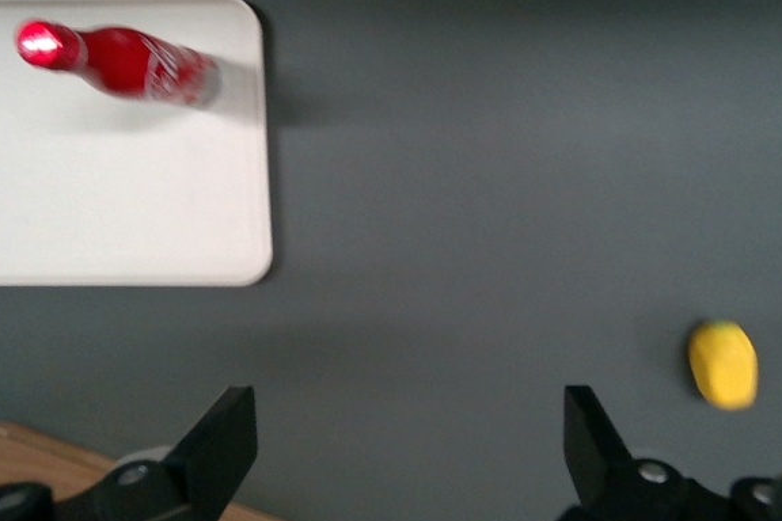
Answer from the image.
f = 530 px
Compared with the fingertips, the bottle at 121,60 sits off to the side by 20.4 centimetres left.
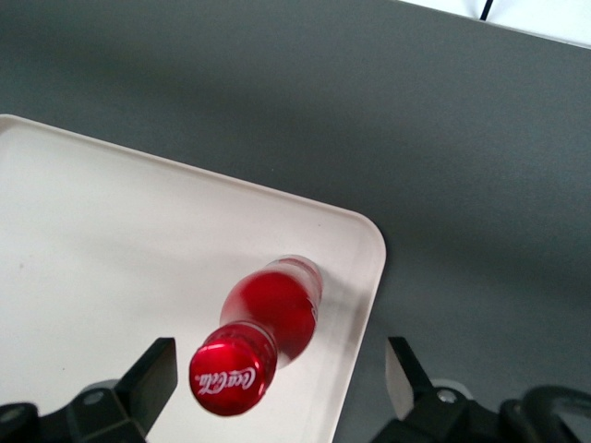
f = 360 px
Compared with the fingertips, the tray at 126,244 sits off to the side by 14.5 centimetres left.
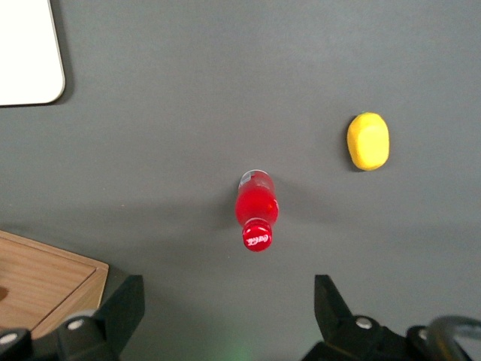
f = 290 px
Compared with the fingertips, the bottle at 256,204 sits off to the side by 2.3 centimetres right.
